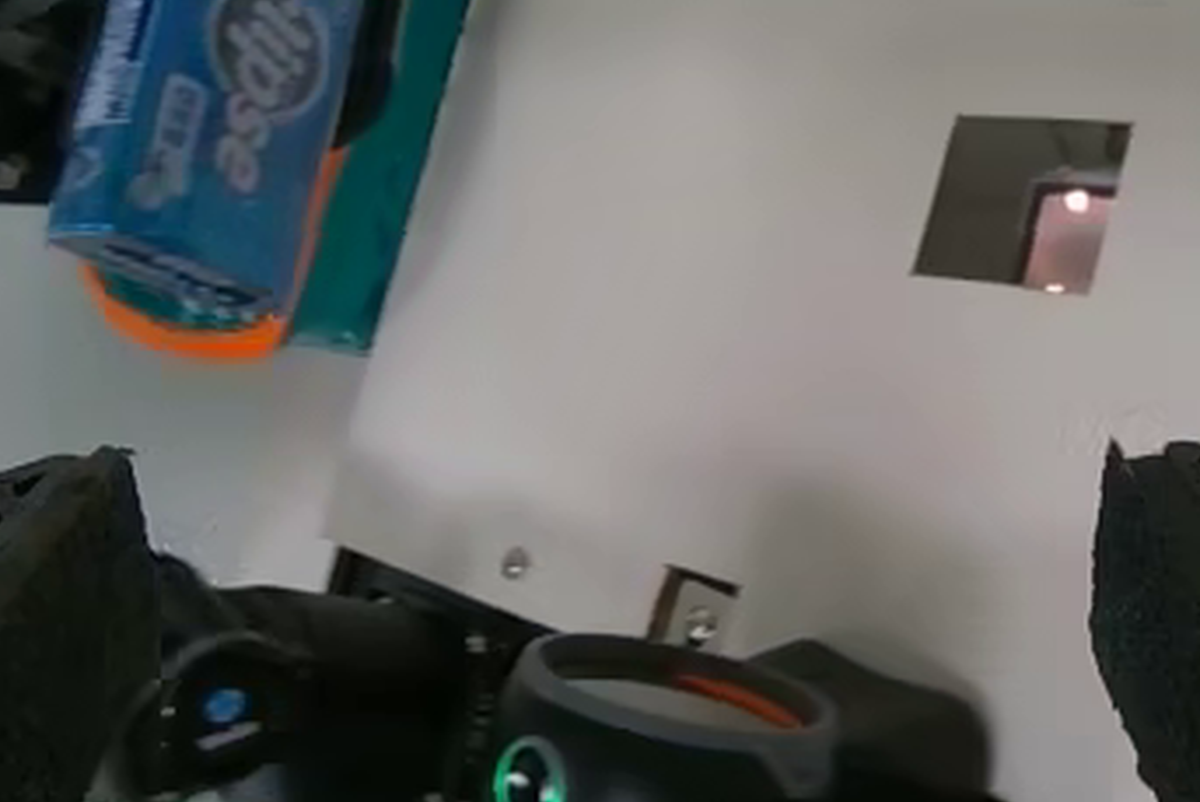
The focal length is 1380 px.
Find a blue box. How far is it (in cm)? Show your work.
Pixel: (225, 40)
Opposite edges: (100, 38), (341, 98)
Span in pixels = √((341 - 100)² + (98 - 38)²) = 248 px
True span ≈ 4.1 cm
Distance from the camera = focal length · true span / span in pixels = 1380 · 4.1 / 248 = 22.8 cm
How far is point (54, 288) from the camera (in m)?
0.873
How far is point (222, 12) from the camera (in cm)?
23.1
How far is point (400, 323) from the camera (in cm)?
69.4
